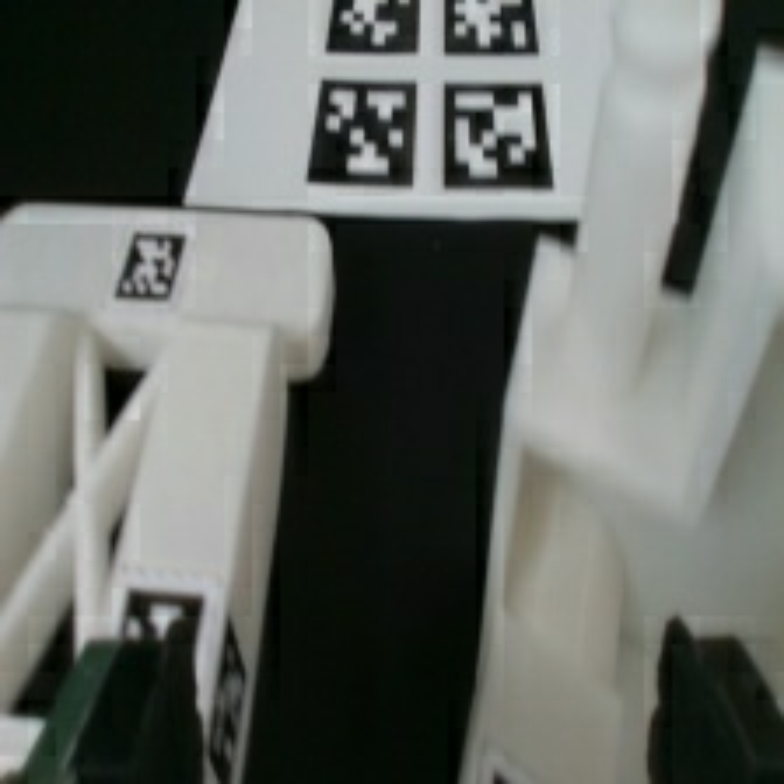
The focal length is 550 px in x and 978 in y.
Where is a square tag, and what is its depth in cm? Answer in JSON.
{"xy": [362, 134], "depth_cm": 26.0}
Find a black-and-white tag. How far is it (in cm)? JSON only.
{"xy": [152, 267], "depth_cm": 19.5}
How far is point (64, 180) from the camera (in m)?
0.251
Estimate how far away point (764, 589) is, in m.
0.131
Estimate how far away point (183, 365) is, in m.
0.164
